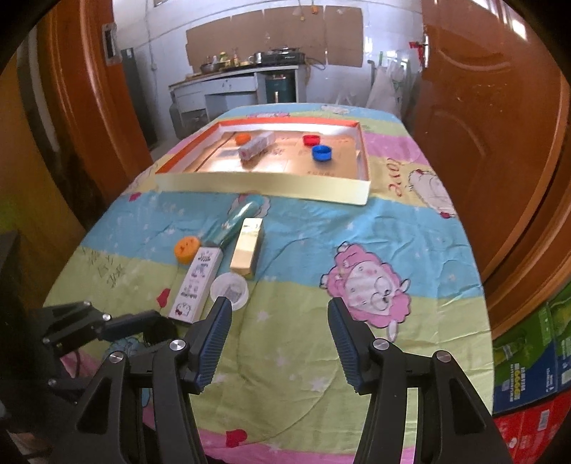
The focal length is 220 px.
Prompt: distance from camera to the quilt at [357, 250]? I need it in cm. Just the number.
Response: 19.9

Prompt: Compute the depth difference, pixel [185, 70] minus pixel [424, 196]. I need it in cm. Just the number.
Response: 149.5

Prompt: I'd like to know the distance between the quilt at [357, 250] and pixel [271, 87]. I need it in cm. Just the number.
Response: 184.3

